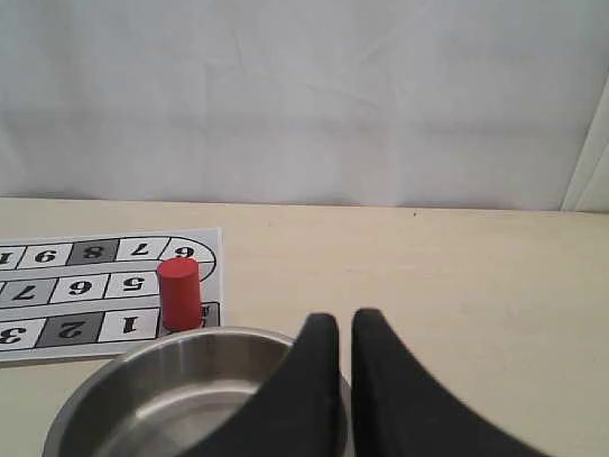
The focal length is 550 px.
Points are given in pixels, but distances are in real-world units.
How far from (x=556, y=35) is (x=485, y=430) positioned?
25.59 inches

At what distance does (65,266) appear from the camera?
571 millimetres

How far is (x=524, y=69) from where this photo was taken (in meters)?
0.63

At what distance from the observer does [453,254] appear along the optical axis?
61.3 centimetres

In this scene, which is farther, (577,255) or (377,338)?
(577,255)

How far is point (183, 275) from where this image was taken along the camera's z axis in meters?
0.46

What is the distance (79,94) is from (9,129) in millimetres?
101

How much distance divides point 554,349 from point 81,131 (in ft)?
1.87

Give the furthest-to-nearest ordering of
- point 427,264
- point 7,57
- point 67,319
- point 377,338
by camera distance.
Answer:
point 7,57 → point 427,264 → point 67,319 → point 377,338

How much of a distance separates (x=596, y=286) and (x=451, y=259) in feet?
0.48

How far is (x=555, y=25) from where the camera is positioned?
608 mm

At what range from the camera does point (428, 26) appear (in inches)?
24.09

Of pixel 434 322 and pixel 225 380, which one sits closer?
pixel 225 380

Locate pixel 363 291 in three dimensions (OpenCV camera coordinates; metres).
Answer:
(0.058, 0.062, 0.541)

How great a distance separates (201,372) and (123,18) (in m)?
0.41

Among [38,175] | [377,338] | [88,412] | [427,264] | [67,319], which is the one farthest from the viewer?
[38,175]

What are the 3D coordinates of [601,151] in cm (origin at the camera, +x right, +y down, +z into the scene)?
(37.1, -9.7, 68.2)

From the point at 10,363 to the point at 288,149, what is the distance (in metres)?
0.38

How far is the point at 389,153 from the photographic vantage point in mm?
689

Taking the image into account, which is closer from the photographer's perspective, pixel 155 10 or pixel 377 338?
pixel 377 338

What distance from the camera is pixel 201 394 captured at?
0.41 metres

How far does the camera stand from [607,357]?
461mm

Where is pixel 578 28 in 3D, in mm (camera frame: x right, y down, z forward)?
(305, -222, 609)
